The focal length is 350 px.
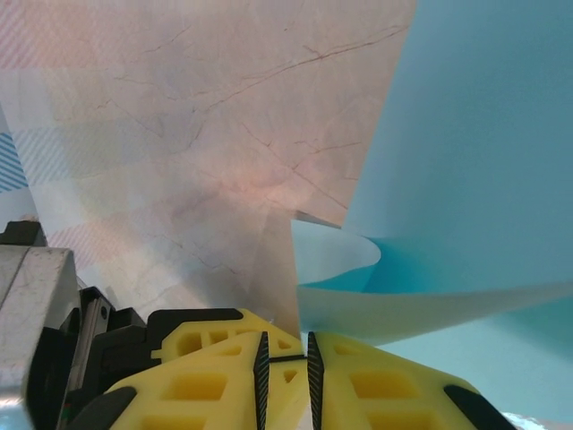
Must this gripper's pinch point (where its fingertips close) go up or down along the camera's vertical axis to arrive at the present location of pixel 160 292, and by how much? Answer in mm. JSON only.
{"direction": "down", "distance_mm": 23}

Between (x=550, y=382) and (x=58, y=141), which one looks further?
(x=58, y=141)

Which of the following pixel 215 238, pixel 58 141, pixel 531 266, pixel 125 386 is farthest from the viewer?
pixel 58 141

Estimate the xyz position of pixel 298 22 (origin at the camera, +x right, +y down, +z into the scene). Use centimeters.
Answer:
(0.5, -6.0, 10.9)

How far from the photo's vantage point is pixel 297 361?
0.465 ft

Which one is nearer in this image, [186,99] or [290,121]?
[290,121]

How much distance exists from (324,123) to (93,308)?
0.424 feet

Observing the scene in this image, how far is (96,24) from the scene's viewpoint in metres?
0.203

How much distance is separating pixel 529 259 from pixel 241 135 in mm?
107

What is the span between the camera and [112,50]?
0.199 meters

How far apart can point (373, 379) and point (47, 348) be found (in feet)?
0.248

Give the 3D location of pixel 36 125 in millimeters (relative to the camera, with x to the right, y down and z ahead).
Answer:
(-264, -97, 373)

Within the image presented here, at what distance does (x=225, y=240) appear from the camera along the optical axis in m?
0.179

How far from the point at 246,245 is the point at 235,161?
0.041 metres

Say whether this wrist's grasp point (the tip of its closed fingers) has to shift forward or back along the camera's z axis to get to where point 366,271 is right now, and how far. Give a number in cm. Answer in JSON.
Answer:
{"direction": "forward", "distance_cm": 2.7}

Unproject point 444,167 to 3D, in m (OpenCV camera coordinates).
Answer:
(0.043, -0.013, 0.092)

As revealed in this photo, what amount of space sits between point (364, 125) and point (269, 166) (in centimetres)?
4.6

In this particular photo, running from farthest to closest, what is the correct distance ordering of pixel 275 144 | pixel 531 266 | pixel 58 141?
1. pixel 58 141
2. pixel 275 144
3. pixel 531 266

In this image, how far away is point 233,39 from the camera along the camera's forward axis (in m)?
0.131

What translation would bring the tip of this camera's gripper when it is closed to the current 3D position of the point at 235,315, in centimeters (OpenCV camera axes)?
(-2.2, 0.8, 6.0)

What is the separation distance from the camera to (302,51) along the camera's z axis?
0.111m

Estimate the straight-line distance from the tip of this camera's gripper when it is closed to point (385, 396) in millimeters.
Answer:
30

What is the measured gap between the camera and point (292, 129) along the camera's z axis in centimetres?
12.5

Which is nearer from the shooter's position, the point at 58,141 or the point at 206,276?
the point at 206,276

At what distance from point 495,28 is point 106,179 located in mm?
271

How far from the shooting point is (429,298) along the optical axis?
0.102 metres

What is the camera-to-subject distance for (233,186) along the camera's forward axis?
0.160m
